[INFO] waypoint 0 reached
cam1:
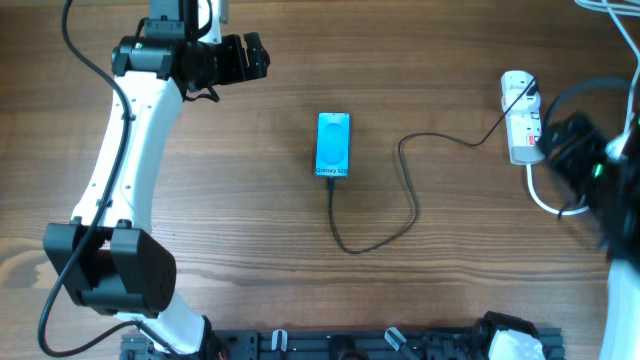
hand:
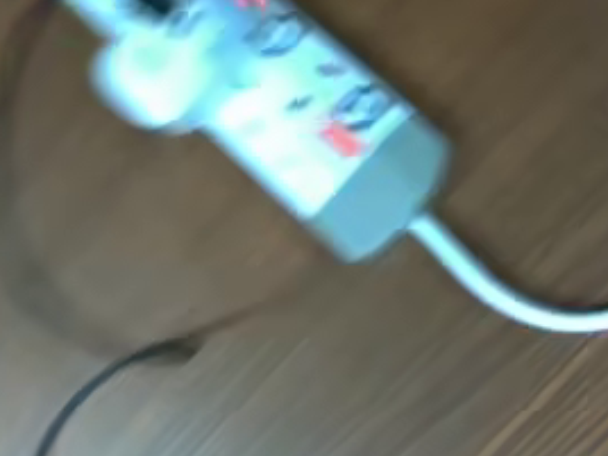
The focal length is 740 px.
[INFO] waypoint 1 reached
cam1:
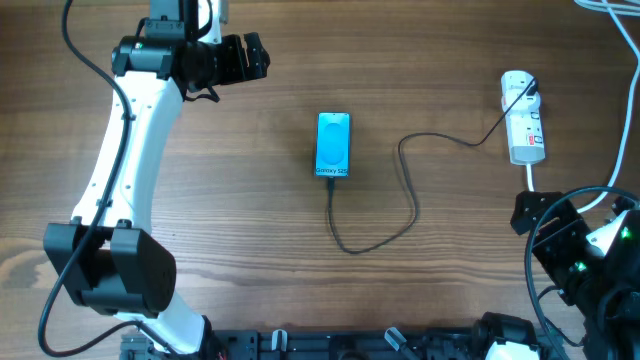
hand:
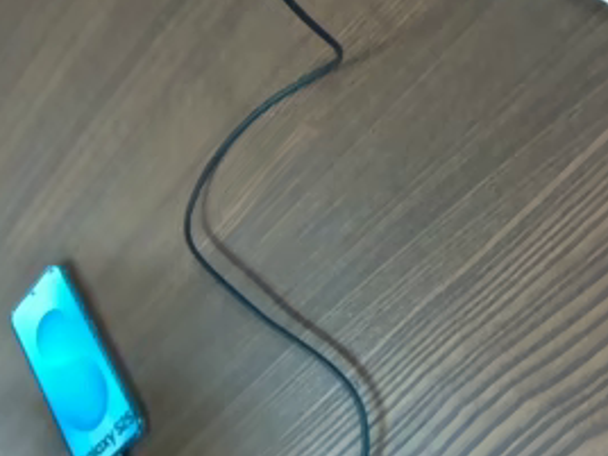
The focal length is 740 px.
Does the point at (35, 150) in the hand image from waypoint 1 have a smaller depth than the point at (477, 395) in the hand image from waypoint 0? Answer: no
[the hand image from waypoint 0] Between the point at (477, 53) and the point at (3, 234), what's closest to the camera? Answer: the point at (477, 53)
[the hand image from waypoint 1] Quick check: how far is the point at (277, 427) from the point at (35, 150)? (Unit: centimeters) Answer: 30.0 cm
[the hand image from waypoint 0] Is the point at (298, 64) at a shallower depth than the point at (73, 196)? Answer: yes
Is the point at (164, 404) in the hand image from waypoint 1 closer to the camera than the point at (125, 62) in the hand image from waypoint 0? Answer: no
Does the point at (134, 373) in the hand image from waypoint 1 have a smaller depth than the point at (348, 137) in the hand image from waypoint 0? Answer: no
